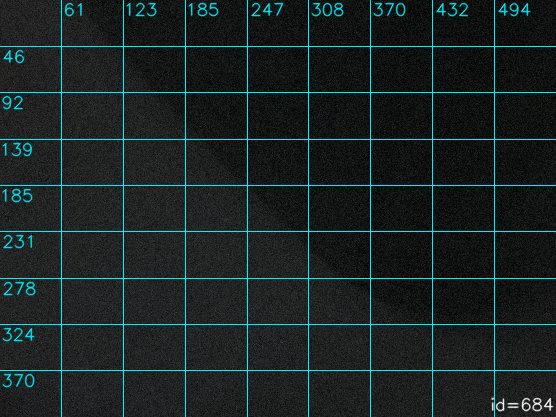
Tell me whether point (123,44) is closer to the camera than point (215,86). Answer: no
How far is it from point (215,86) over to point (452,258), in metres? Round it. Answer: 0.07 m
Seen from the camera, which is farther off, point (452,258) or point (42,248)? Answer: point (42,248)
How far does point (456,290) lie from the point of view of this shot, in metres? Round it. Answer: 0.23 m
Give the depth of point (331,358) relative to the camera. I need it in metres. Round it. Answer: 0.26 m
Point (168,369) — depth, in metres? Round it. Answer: 0.26 m
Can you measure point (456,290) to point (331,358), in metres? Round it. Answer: 0.04 m
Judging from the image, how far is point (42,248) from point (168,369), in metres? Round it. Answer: 0.05 m
